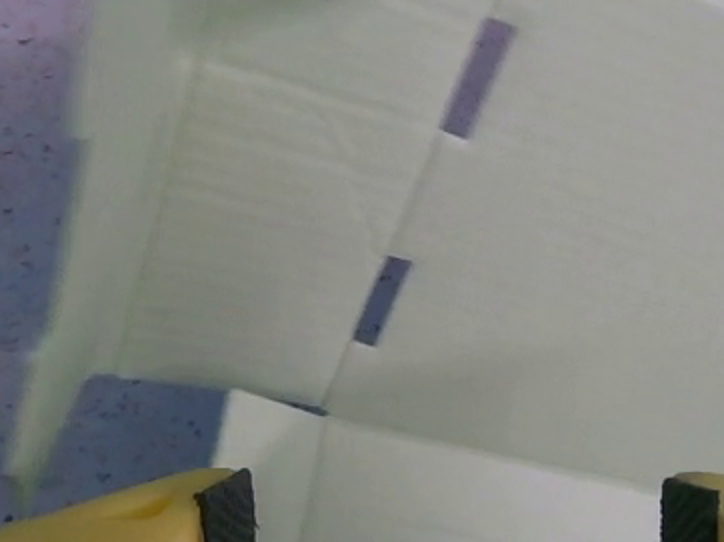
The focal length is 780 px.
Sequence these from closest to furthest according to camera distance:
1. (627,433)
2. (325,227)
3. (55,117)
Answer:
(325,227)
(627,433)
(55,117)

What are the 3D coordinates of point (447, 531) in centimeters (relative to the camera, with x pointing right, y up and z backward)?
(1.8, -5.3, -16.0)

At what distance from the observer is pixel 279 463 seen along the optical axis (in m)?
0.152

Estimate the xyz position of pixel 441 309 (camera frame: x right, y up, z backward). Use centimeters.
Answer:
(1.5, -0.7, -14.8)

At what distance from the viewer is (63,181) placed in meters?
0.250

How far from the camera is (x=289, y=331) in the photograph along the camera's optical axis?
5.88 inches

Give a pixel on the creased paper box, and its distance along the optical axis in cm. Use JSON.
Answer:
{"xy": [685, 249], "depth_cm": 14.1}

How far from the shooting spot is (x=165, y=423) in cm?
21.1

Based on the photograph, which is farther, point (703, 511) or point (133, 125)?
point (133, 125)

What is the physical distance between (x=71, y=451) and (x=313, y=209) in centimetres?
10.6

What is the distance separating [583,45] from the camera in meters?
0.119

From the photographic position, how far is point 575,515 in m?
0.168

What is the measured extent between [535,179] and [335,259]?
1.51 inches

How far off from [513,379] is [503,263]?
0.028m

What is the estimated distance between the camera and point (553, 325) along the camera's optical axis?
15.0 centimetres

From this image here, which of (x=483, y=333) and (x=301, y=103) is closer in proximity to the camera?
(x=301, y=103)

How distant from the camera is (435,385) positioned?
158 mm

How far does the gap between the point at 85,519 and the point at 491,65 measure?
0.085m
